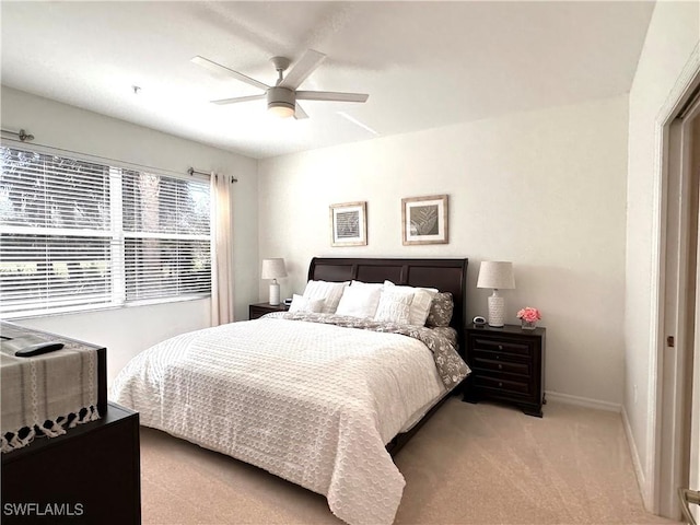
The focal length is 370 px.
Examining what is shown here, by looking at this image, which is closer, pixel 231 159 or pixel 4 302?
pixel 4 302

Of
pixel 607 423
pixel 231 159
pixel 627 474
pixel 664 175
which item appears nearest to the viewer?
pixel 664 175

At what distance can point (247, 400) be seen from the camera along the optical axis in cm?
218

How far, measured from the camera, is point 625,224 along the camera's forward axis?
10.1ft

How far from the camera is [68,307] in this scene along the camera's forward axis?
11.2 ft

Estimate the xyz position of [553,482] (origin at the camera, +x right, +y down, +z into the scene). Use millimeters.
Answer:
(1202, 1299, 2174)

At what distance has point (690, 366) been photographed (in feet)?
5.99

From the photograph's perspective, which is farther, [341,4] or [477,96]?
[477,96]

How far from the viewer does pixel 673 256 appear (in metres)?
1.87

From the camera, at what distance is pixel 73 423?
0.90m

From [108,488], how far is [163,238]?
12.2 ft

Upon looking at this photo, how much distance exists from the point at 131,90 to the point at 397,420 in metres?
3.27

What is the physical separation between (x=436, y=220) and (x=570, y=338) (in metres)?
1.68

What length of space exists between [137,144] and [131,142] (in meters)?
0.06

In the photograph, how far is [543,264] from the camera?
3449mm

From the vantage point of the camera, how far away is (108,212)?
12.2ft

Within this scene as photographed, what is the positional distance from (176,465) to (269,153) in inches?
152

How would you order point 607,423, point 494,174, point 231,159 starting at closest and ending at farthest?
1. point 607,423
2. point 494,174
3. point 231,159

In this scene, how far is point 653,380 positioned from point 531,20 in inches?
82.2

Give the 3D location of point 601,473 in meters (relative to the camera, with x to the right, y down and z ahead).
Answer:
(1.54, 1.29, 2.27)

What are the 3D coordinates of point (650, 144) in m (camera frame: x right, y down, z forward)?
(1.79, -0.70, 2.20)

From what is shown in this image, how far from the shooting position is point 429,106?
3375 mm

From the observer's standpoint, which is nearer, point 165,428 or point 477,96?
point 165,428
